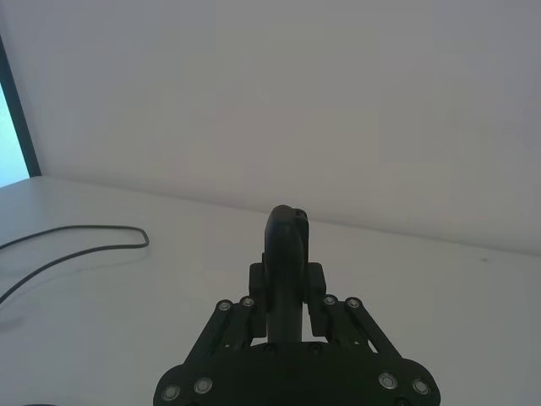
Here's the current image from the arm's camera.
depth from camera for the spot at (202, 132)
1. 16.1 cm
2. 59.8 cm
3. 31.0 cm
2

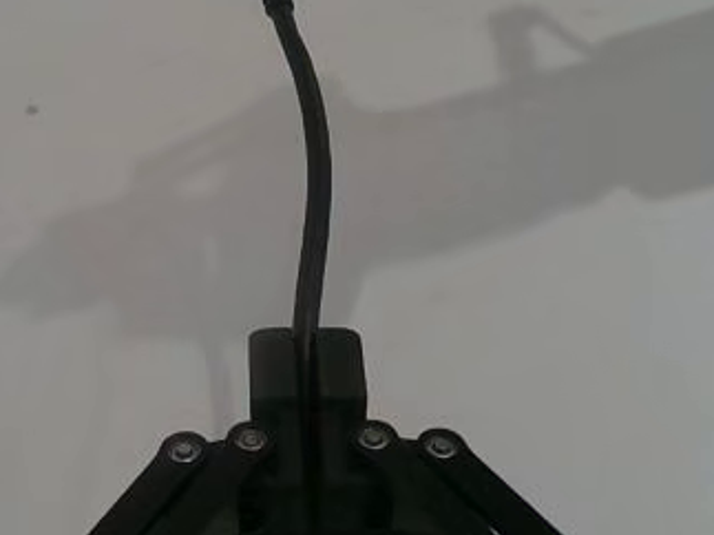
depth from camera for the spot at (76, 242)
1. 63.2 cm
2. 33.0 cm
2

